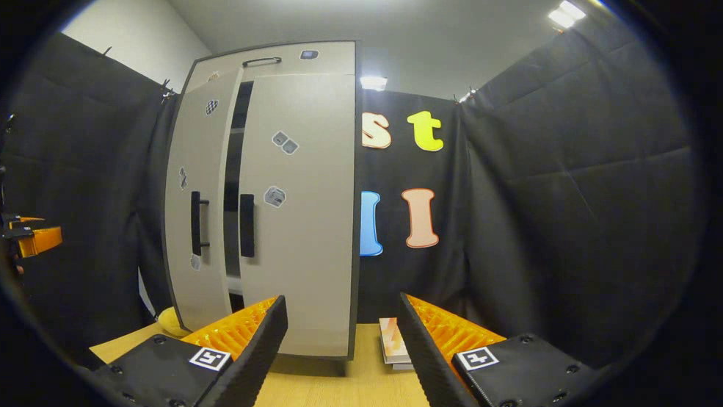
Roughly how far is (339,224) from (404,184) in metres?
0.72

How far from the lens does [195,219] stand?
41.1cm

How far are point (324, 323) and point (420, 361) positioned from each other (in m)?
0.45

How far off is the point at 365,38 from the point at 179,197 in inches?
89.21

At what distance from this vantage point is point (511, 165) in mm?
855

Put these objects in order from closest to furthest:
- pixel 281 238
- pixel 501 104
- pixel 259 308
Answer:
pixel 259 308 → pixel 281 238 → pixel 501 104

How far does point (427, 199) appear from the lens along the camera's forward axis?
1.14 meters

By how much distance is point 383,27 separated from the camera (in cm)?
154.1

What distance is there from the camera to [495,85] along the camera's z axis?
906 mm

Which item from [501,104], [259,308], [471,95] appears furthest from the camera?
[471,95]

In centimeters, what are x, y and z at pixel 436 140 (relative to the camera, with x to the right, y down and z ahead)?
(43.1, -39.8, 123.2)

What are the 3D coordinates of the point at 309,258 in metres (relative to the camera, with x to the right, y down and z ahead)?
(-0.107, 0.132, 0.465)

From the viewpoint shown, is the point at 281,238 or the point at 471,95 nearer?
the point at 281,238

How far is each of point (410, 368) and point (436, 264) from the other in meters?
0.64

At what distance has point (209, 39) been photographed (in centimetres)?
148.5

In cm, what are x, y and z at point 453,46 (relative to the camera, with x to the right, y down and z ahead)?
(92.7, -166.6, 160.6)

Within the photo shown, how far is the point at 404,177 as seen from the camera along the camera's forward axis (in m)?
1.14

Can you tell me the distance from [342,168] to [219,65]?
1.836 ft

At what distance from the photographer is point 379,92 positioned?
1.25 metres

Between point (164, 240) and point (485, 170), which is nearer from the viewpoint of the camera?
point (164, 240)

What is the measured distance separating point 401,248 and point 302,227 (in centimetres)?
69.9

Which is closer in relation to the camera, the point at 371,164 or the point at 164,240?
the point at 164,240

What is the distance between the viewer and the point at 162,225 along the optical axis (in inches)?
18.24
